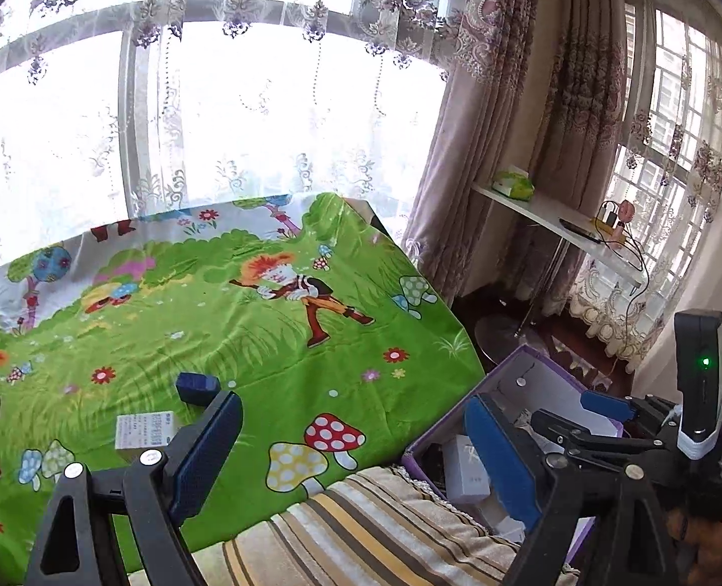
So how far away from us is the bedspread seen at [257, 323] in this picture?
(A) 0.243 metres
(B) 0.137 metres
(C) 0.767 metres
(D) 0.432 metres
D

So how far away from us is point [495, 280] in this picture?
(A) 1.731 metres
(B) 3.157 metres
A

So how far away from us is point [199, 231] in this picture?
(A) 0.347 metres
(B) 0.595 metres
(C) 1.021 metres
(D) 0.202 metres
B

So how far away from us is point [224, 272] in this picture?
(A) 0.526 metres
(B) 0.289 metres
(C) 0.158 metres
A

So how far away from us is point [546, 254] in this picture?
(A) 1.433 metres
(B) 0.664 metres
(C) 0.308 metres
A

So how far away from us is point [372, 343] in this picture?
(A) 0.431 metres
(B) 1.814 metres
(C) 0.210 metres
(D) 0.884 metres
A

